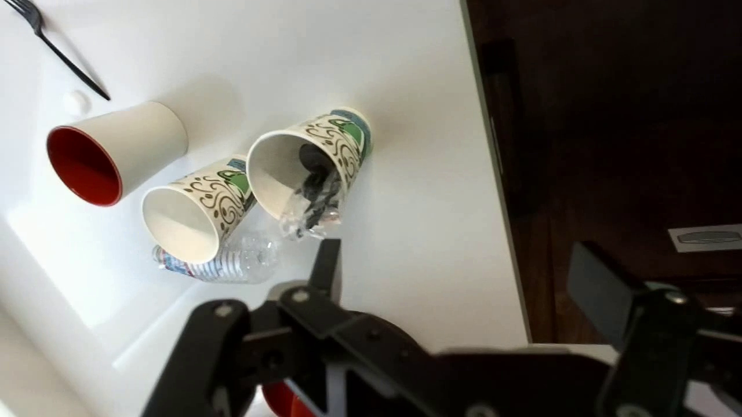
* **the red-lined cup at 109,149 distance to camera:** 15.8 inches
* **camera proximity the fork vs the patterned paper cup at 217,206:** The patterned paper cup
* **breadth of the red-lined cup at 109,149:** 3.2 inches
